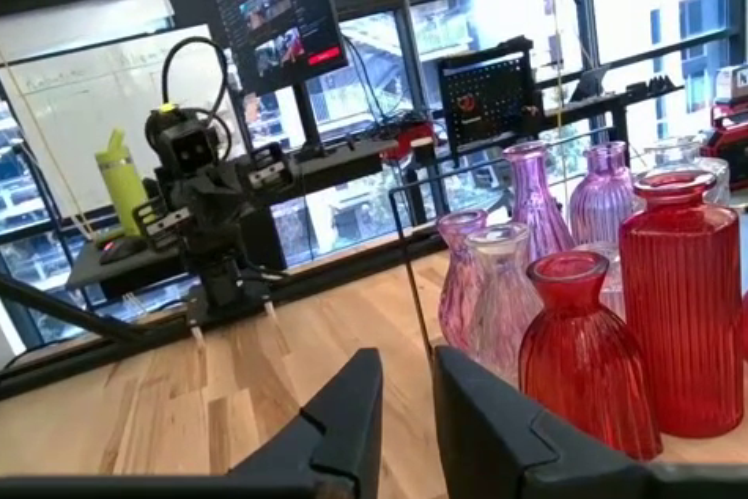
how long is the red vase near (682, 235)
A. 26.8 cm
B. 52.5 cm
C. 13.7 cm
C
For this image, determine the depth of the red vase near (682, 235).
A. 12.2 cm
B. 23.5 cm
C. 6.4 cm
D. 3.3 cm
B
